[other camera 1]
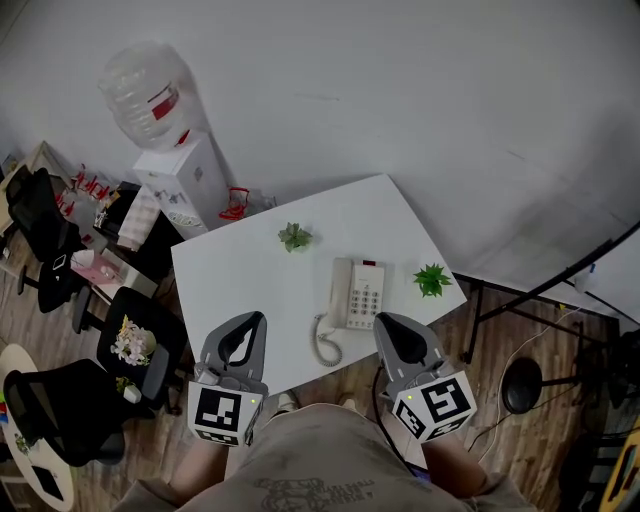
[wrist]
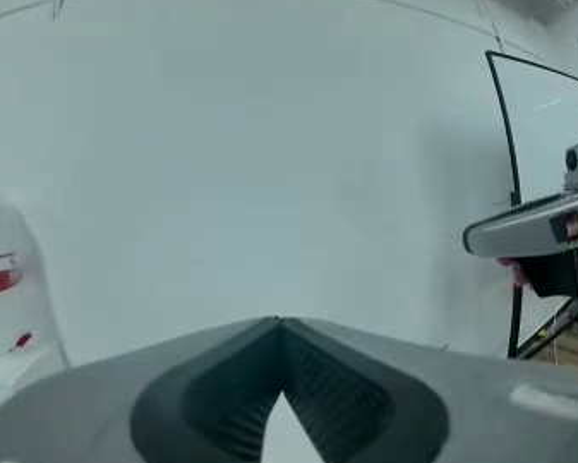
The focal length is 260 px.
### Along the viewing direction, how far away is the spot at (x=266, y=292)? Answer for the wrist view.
The depth is 87.1 centimetres.

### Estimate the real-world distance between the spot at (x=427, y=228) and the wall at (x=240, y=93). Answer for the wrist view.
92.3 centimetres or so.

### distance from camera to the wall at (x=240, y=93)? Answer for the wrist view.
Looks like 78.6 centimetres.

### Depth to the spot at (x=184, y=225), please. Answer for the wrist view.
Somewhere near 78.0 centimetres.

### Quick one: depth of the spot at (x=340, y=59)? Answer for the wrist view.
The spot at (x=340, y=59) sits about 87.3 centimetres away.

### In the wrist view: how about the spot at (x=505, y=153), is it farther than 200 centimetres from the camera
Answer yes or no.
No.

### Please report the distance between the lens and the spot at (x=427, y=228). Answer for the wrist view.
Somewhere near 104.2 centimetres.

